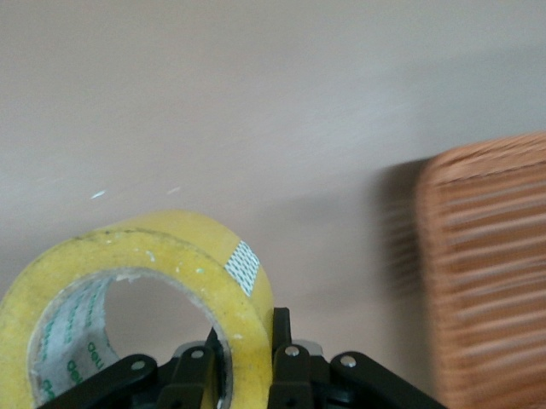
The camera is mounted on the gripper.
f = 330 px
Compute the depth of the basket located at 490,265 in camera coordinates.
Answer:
34.9 cm
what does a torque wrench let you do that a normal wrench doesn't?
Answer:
it lets you tighten a bolt to a specific torque.
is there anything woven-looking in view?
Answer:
yes, on the right
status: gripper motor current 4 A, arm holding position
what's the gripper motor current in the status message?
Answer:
the gripper motor current is 4 A.
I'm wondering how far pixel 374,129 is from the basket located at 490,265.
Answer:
19.2 cm
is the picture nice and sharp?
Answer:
no, it's a bit blurry
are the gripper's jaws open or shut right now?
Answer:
looks nearly closed, with the roll's wall between the fingers
